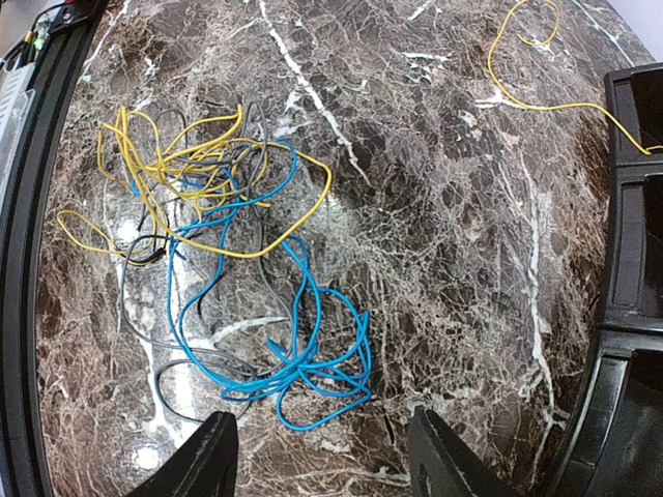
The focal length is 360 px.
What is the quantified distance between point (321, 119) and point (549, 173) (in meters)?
0.173

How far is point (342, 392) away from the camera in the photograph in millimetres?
178

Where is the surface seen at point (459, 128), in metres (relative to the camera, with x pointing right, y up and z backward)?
(0.099, 0.087, -0.233)

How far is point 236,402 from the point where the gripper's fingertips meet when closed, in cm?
9.1

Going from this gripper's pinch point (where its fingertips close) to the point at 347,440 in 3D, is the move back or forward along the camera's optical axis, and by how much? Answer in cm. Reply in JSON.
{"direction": "forward", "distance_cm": 7.9}

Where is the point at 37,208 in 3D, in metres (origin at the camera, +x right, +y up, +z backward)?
(-0.223, 0.032, -0.216)

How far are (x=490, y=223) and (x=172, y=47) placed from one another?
0.299m

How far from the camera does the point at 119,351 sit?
0.186 meters

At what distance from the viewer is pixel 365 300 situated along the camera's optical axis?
0.643 ft

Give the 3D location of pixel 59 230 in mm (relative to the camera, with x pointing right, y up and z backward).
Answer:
(-192, 14, -210)

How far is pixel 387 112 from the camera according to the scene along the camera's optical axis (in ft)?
0.777

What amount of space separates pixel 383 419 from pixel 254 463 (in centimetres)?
7.5

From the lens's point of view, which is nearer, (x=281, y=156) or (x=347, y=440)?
(x=347, y=440)

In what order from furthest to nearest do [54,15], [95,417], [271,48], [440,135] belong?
[54,15] > [271,48] > [440,135] > [95,417]

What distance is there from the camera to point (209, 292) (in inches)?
7.79

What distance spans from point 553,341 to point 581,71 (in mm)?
276

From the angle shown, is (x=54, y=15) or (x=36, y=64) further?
(x=54, y=15)

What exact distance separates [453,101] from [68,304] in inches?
12.23

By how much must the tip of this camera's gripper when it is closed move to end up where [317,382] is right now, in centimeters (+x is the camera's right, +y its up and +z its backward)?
(-0.3, -2.0, -8.9)

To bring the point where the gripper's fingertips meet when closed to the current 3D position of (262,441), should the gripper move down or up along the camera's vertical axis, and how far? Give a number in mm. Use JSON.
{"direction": "down", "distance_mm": 52}

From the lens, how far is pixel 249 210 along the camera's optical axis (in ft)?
0.701

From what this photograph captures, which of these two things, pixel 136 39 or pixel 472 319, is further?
pixel 136 39

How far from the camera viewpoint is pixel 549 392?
17.6 cm

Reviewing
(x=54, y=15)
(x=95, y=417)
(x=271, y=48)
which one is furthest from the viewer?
(x=54, y=15)

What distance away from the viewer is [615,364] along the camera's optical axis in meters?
0.141

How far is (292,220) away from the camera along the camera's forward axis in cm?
21.1

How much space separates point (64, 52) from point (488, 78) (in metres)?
0.427
